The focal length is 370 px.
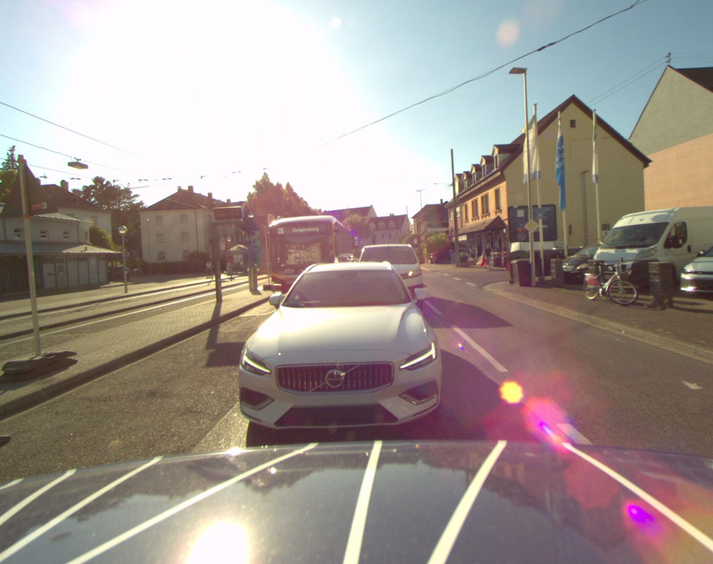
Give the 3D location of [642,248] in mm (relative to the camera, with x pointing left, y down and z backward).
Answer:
(-8395, -974, -10167)

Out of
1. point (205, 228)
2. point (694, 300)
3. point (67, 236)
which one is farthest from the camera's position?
point (205, 228)

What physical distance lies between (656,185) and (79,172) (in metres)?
45.0

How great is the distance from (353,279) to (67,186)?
77.2 meters

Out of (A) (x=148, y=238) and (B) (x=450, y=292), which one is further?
(A) (x=148, y=238)

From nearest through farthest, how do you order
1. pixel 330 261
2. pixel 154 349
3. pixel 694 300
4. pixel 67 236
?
1. pixel 154 349
2. pixel 694 300
3. pixel 330 261
4. pixel 67 236

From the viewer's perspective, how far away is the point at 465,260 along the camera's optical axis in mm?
31362

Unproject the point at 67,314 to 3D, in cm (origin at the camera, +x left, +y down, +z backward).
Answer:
(1070, 116, -1452)

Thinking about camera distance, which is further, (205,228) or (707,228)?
(205,228)

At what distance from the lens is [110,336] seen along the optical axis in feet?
31.1

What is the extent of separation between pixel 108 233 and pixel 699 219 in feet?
232

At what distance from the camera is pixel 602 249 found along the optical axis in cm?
1147

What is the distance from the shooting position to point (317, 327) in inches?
152

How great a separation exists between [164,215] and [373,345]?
65646 millimetres

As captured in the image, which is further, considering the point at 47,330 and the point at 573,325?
the point at 47,330

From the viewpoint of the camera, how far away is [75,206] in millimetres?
60241

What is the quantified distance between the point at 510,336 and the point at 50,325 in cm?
1235

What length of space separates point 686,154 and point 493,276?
1013 inches

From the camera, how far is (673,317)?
24.0 feet

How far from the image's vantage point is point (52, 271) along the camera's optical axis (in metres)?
27.6

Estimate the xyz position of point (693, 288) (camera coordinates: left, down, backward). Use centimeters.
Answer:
(-806, 16, -827)

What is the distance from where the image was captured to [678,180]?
31461mm

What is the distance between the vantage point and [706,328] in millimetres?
6454
